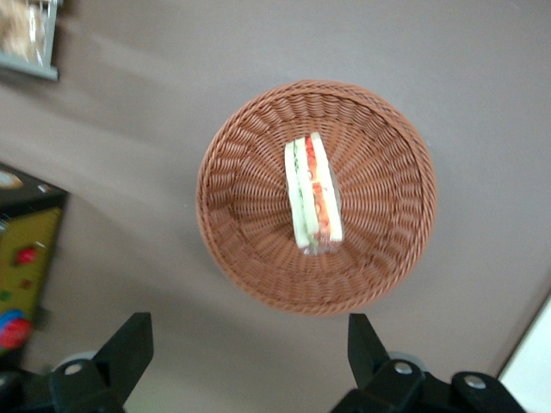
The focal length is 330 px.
* **finger-to-basket at (x=377, y=155) gap (cm):** 32.7
